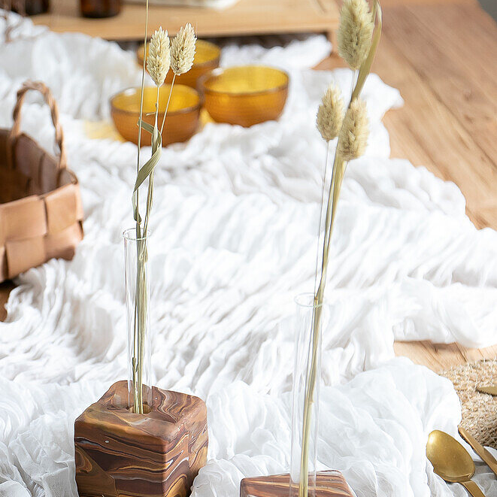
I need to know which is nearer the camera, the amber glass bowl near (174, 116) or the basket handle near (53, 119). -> The basket handle
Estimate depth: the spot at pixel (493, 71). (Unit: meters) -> About 1.66 m
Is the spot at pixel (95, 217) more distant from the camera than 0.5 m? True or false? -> True
